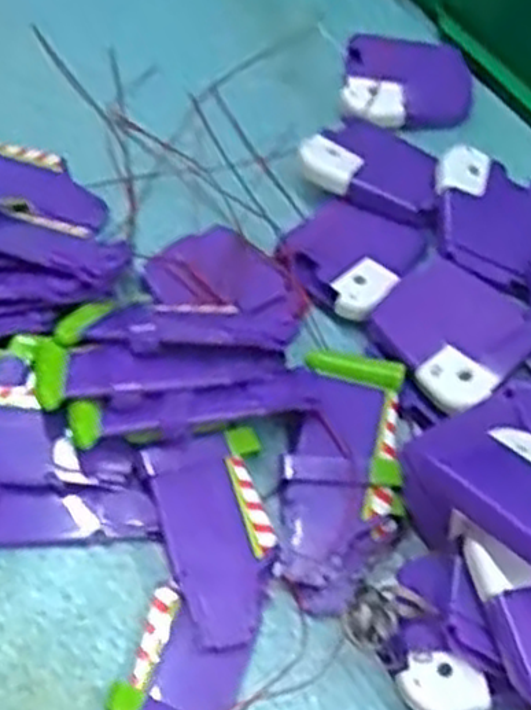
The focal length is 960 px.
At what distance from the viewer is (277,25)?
49.2 cm

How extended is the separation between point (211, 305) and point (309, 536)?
0.102 metres

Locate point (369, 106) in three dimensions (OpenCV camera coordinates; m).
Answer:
(0.048, -0.112, 0.451)

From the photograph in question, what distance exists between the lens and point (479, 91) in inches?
18.24

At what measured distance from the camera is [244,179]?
0.429 metres

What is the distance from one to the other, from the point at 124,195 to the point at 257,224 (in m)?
0.061

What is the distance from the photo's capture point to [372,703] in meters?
0.316

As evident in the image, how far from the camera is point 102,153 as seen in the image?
0.444 metres

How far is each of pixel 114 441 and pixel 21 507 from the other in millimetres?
40

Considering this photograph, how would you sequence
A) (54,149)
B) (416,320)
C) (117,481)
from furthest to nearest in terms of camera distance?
(54,149) → (416,320) → (117,481)

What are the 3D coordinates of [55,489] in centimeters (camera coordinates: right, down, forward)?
(-7.5, 4.9, 35.0)

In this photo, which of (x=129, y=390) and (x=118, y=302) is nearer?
(x=129, y=390)

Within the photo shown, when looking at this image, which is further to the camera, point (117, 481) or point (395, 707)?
point (117, 481)

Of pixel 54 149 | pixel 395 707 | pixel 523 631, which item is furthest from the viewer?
pixel 54 149

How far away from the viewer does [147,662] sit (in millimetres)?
319

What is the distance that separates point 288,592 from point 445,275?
147mm

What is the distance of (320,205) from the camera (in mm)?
425

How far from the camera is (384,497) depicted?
0.343 metres

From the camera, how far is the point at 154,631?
0.325 m

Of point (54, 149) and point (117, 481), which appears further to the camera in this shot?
point (54, 149)

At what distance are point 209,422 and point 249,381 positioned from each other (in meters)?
0.021

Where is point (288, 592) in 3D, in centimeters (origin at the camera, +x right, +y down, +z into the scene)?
(0.8, 8.4, 33.7)

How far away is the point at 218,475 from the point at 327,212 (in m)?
0.131
